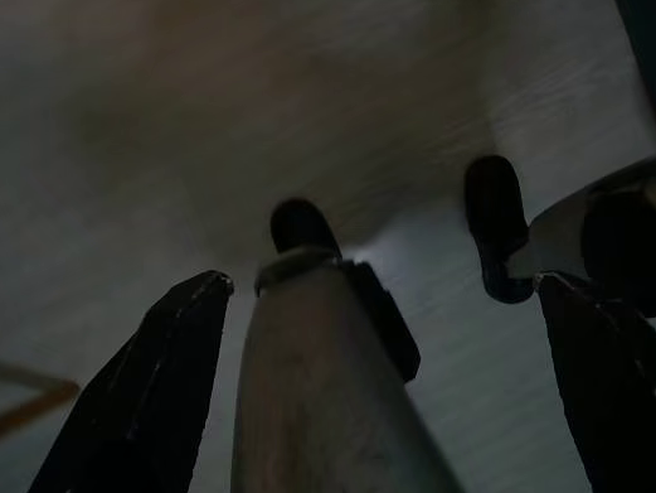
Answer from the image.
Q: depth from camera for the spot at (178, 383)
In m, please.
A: 0.082 metres.
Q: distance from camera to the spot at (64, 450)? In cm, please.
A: 6.7 centimetres.
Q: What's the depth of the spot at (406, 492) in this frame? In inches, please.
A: 4.8 inches.
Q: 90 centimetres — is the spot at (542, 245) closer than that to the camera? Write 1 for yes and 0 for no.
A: 1
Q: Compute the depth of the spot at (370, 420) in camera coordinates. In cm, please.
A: 14.4 centimetres.
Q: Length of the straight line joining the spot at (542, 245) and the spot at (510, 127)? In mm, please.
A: 254 millimetres.
